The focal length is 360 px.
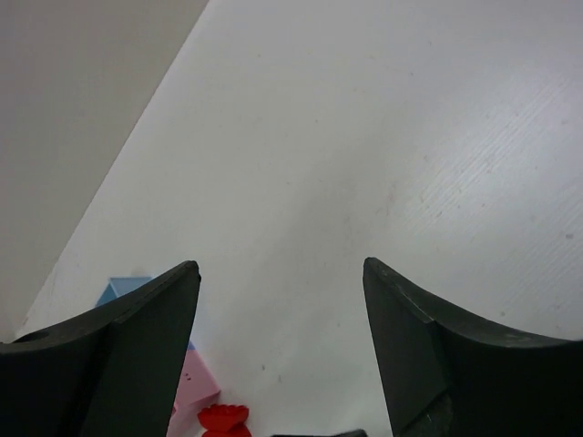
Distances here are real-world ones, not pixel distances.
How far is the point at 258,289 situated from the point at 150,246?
0.235 m

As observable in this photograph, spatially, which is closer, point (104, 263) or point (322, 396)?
point (322, 396)

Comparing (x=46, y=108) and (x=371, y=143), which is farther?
(x=46, y=108)

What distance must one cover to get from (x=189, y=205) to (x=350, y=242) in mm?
274

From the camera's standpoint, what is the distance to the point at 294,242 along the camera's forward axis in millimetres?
454

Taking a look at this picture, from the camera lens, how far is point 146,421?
9.7 cm

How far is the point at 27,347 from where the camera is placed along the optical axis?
0.066 meters

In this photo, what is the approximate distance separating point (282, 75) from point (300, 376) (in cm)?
39.0

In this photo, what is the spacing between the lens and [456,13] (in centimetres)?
37.4

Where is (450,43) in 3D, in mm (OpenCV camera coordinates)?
(165, -187, 375)

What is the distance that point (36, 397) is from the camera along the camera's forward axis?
0.057 metres

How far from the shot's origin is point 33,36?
0.481 meters

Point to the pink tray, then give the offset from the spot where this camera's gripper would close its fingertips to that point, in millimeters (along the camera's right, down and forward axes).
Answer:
(189, 387), offset (-130, 198, 318)

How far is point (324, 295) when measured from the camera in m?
0.426

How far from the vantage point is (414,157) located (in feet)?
1.261

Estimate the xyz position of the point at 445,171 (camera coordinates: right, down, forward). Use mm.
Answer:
(156, -51, 366)

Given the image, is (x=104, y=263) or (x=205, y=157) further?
(x=104, y=263)

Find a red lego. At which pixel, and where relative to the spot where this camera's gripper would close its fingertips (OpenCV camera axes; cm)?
(223, 420), offset (-8.3, 23.4, 30.5)

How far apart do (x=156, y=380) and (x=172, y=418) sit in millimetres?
434
